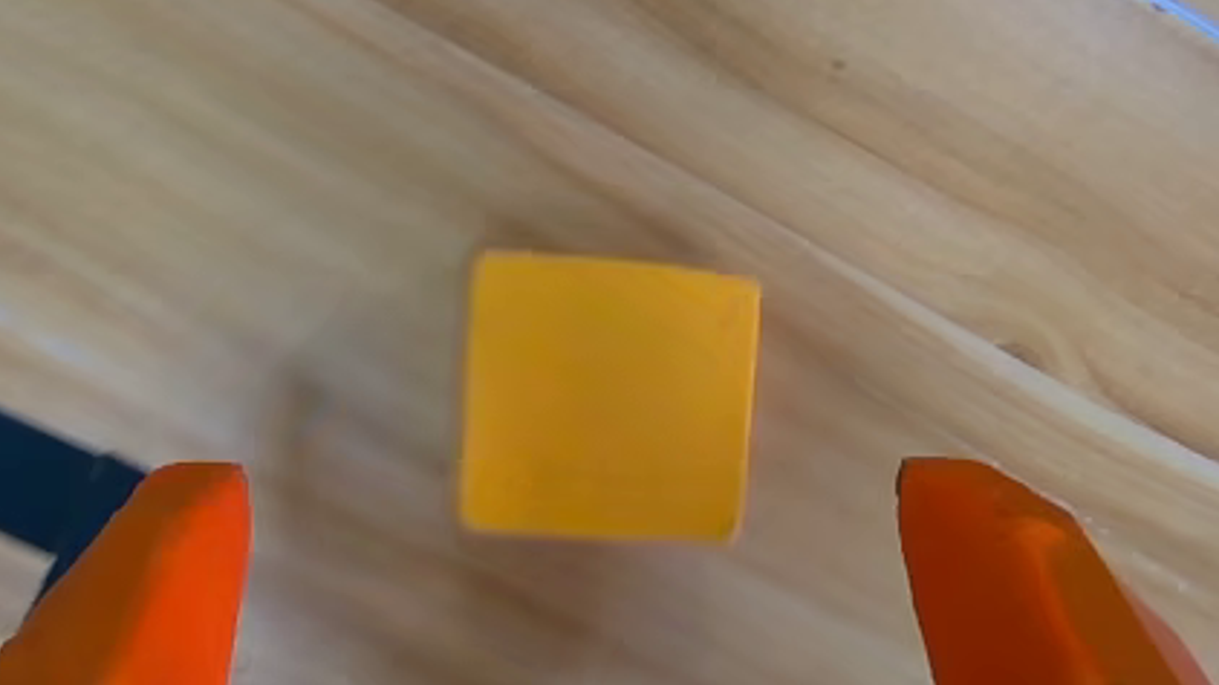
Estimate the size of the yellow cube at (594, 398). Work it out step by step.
Real size: about 4.0 cm
Opposite edges: (466, 390), (749, 409)
Apparent size = sqrt((749 - 466)^2 + (409 - 390)^2) = 284 px
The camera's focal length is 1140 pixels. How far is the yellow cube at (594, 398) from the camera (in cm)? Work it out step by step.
Distance = focal length * real size / apparent size = 1140 * 4.0 / 284 = 16.1 cm
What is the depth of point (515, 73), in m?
0.188
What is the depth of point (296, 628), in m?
0.196
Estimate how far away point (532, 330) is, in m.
0.155
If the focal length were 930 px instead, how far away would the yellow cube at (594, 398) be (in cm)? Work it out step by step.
Distance = focal length * real size / apparent size = 930 * 4.0 / 284 = 13.1 cm
